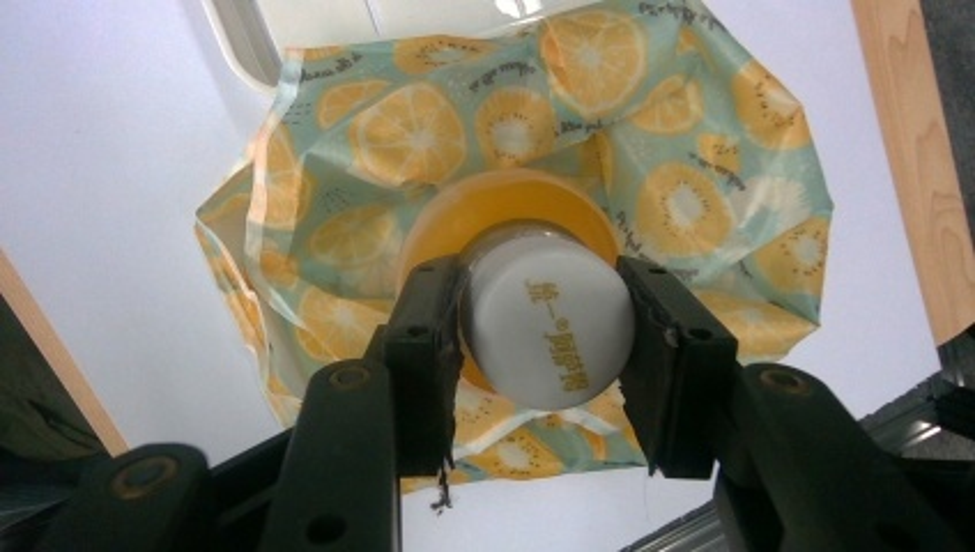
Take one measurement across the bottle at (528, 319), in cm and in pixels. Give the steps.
True size: about 3.1 cm
Edge pixels: (463, 319), (633, 319)
Size in pixels = 633 - 463 = 170 px
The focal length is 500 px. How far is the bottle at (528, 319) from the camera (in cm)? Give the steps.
Depth = focal length * true size / size in pixels = 500 * 3.1 / 170 = 9.1 cm
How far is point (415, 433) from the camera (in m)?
0.08
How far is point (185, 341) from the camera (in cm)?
26.9
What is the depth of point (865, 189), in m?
0.33
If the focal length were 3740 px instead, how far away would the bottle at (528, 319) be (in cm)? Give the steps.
Depth = focal length * true size / size in pixels = 3740 * 3.1 / 170 = 68.2 cm
